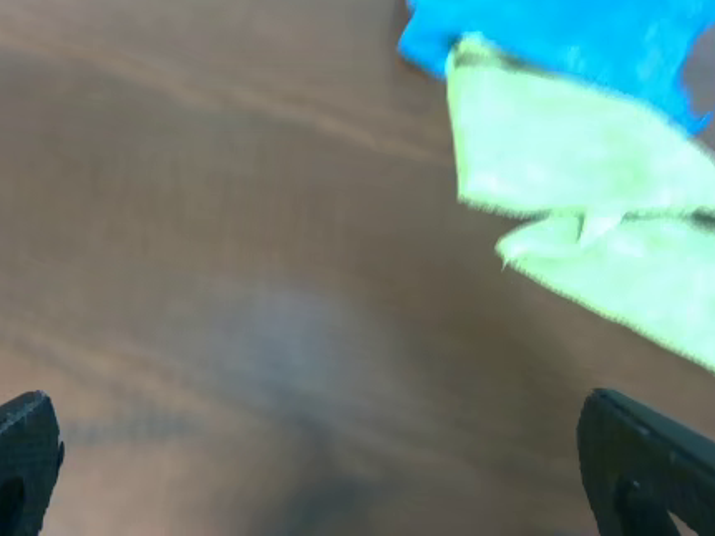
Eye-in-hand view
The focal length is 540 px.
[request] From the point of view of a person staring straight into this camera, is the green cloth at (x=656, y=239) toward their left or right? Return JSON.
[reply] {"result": "left"}
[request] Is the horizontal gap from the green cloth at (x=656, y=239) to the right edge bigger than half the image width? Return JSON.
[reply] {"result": "no"}
